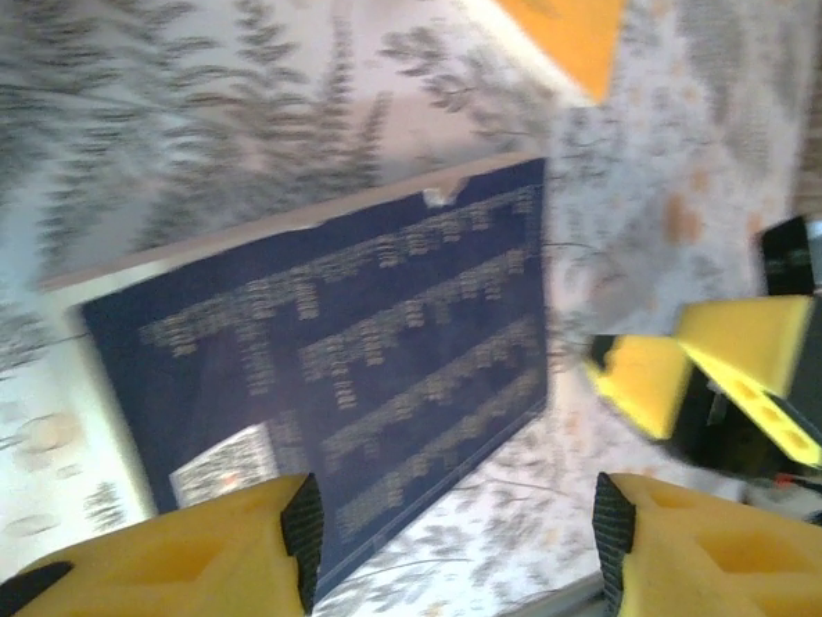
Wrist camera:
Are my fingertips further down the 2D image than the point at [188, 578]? No.
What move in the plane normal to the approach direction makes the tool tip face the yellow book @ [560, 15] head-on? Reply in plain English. 1.8 in right and 3.2 in up to line up with the yellow book @ [560, 15].
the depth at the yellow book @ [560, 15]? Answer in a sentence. I'd estimate 9.3 in.
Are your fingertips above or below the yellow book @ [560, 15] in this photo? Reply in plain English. The fingertips appear below the yellow book @ [560, 15] in the photo.
